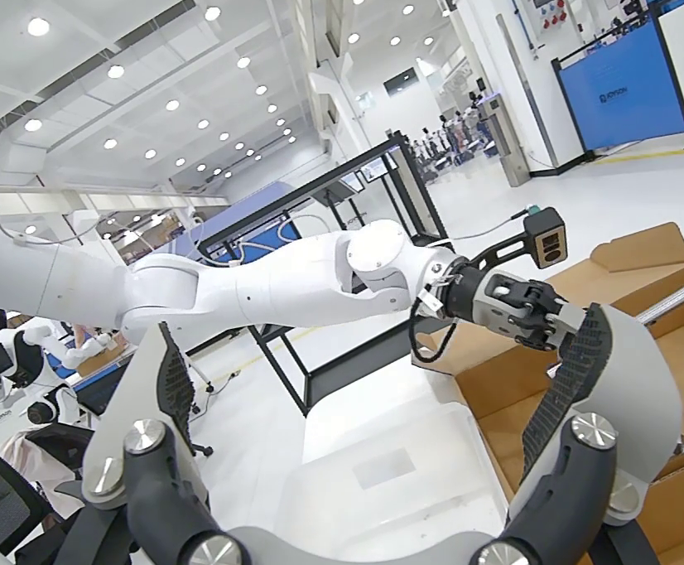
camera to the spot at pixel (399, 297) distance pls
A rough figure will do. 0.5m
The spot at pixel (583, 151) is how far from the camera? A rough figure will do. 4.1m
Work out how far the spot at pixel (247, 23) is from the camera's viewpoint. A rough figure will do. 5.2m
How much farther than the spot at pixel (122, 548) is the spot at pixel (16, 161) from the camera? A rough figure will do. 5.1m
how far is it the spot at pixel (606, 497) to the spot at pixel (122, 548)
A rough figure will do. 0.1m
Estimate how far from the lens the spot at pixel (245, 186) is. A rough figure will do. 6.1m
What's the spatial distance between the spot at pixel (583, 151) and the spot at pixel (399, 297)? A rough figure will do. 4.6m
